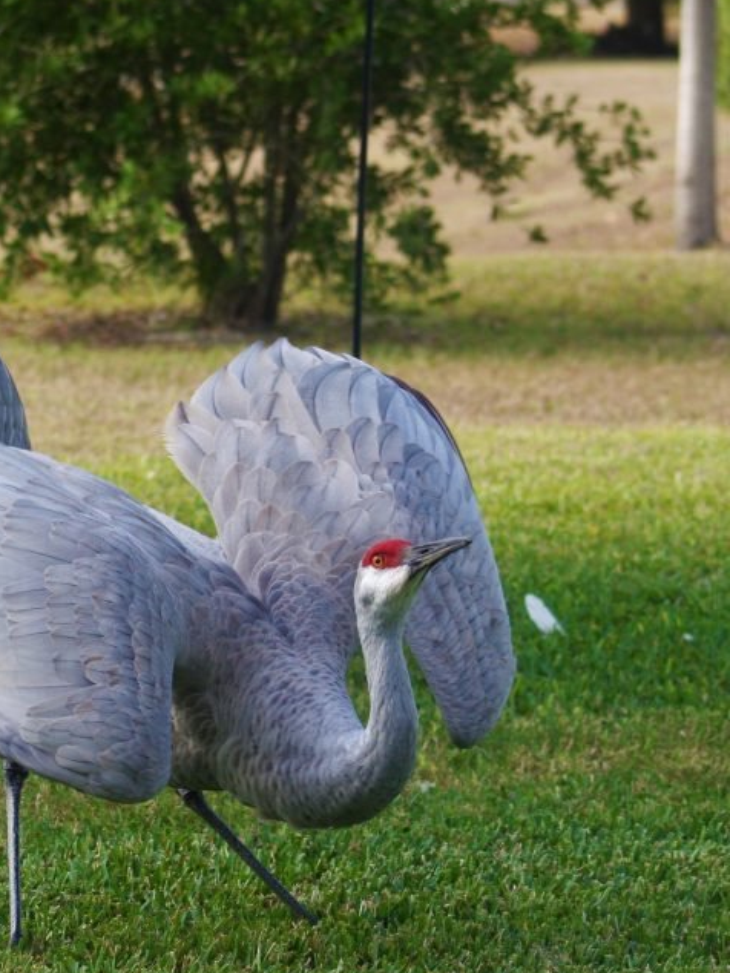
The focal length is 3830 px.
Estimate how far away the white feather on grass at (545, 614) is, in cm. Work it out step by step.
Edges: (525, 594), (556, 633)
Real span ≈ 17.4 cm
Span in the image = √((556 - 525)² + (633 - 594)²) = 50 px
Depth = focal length · real span / span in the image = 3830 · 17.4 / 50 = 1332.8 cm
